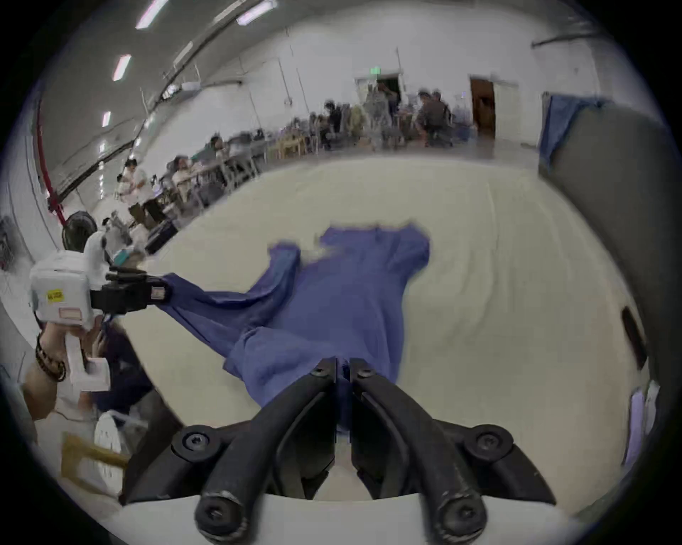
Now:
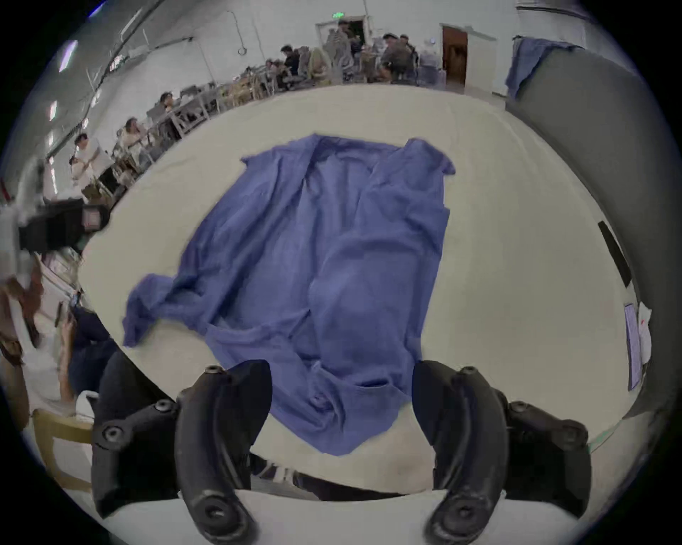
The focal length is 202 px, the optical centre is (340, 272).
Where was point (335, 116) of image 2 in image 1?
[380, 200]
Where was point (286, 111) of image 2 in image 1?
[332, 184]
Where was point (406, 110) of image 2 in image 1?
[447, 193]
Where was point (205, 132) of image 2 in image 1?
[253, 190]
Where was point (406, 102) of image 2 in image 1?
[446, 179]
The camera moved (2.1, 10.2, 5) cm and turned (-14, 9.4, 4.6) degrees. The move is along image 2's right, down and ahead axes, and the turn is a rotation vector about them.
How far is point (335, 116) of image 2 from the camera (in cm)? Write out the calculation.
Same point in image 1: (380, 200)
Lens distortion: too large to triangulate
Depth ≈ 50.2 cm
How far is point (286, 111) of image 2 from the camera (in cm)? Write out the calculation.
Same point in image 1: (332, 184)
Lens distortion: too large to triangulate
Depth ≈ 62.4 cm
